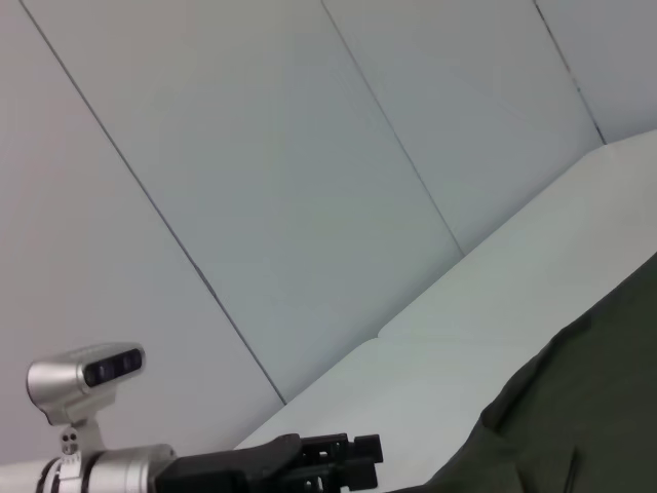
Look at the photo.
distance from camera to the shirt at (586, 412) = 48 centimetres
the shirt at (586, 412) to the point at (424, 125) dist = 63 centimetres
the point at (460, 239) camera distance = 104 centimetres
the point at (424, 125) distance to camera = 102 centimetres
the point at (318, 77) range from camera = 94 centimetres
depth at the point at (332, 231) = 94 centimetres
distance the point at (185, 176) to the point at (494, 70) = 57 centimetres
